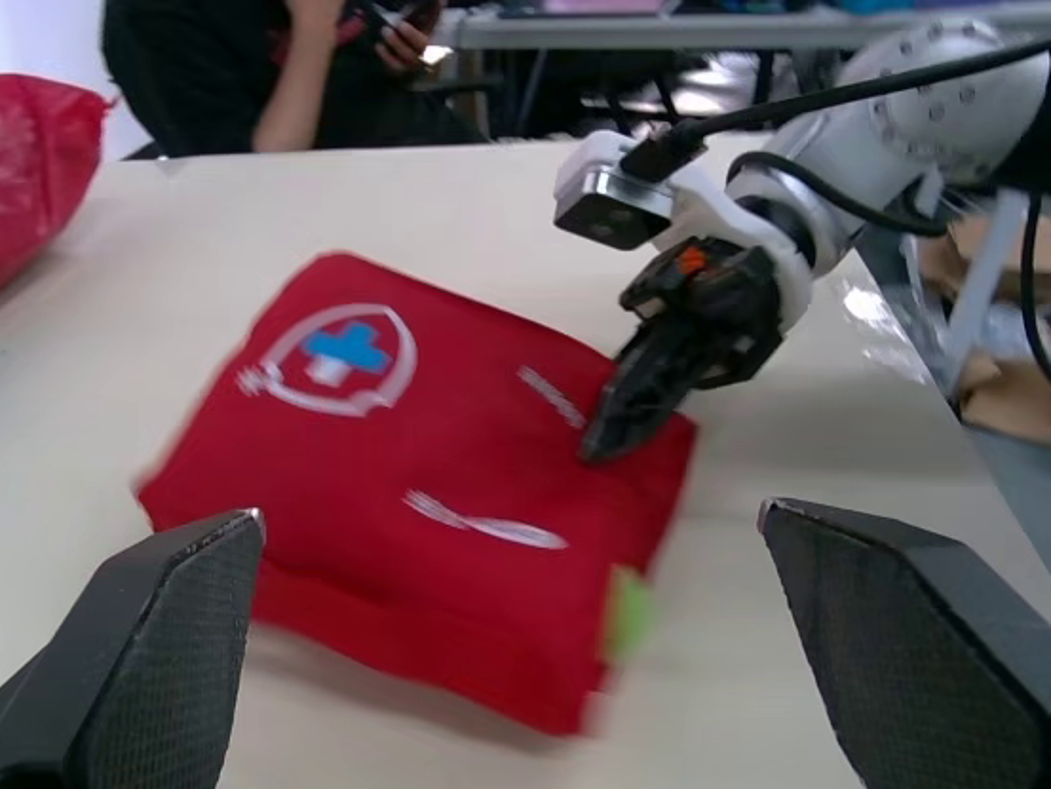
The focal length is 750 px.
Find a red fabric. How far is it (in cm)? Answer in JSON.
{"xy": [394, 565], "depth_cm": 23.4}
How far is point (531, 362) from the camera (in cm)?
29.8
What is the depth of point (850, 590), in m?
0.08
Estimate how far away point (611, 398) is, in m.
0.29
